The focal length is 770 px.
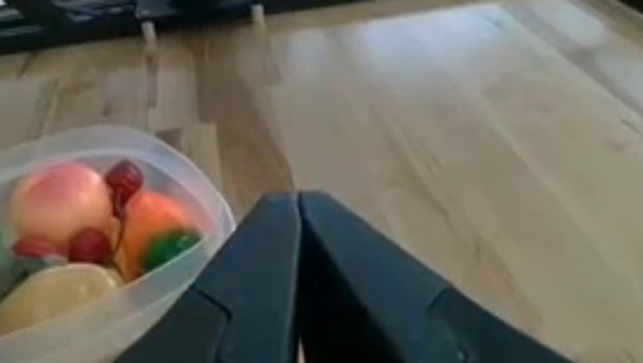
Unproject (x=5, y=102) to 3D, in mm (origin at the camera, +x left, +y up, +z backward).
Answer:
(268, 66, -616)

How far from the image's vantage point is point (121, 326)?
30.6cm

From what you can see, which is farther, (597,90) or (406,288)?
(597,90)

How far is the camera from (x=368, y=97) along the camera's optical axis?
1.855 ft

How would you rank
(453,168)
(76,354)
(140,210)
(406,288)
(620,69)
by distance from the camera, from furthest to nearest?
(620,69)
(453,168)
(140,210)
(76,354)
(406,288)

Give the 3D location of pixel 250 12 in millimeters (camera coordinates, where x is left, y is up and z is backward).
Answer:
(71, 166, -738)

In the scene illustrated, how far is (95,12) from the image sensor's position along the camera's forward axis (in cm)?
73.4

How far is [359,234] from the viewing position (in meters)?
0.092

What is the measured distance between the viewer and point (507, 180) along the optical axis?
454mm

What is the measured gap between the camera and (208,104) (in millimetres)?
577

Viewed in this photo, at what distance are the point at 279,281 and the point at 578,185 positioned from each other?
1.291ft

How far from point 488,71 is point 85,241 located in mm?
342

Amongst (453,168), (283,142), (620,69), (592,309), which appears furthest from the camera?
(620,69)

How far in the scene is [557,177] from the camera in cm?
45.0

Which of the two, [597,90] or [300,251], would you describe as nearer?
[300,251]

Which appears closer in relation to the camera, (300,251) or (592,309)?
(300,251)

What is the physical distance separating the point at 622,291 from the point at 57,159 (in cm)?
29.3

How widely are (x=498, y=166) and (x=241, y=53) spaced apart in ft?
0.927

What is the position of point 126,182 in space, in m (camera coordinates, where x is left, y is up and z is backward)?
(0.108, -0.001, -0.411)

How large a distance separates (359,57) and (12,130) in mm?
285

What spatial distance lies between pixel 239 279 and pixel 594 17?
2.147 feet

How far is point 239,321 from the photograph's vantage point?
0.069 metres

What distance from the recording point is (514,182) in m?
0.451
